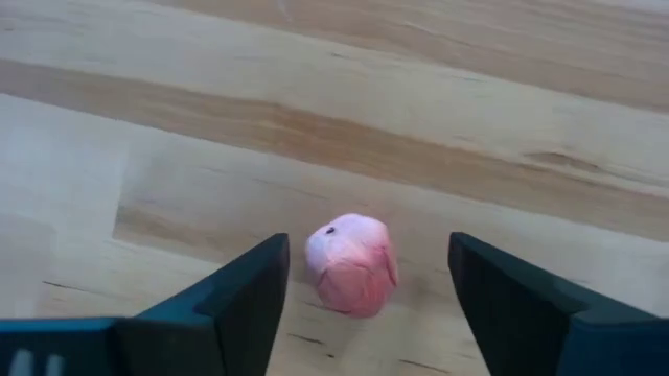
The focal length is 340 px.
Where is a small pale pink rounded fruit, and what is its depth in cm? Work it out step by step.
Location: (351, 264)
Opposite edges: (315, 278), (393, 254)
Size in pixels = sqrt((393 - 315)**2 + (278 - 254)**2) = 82 px
Real size ~ 2.5 cm
Distance from the camera = focal length * real size / size in pixels = 340 * 2.5 / 82 = 10.4 cm
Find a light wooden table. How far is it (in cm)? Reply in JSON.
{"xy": [502, 115], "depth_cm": 12.1}
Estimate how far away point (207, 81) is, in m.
0.123
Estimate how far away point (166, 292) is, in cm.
12.6
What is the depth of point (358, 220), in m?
0.109
